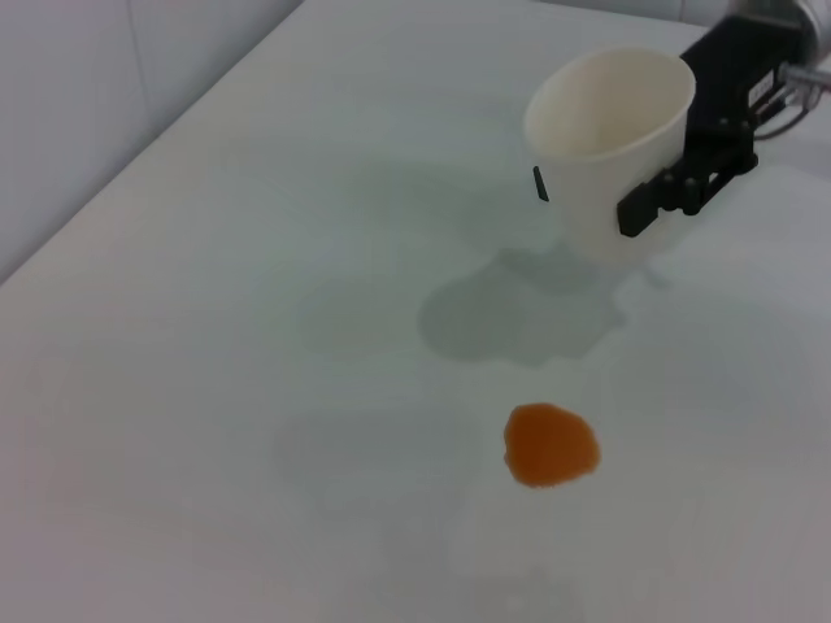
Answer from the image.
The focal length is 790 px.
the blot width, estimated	4.7cm
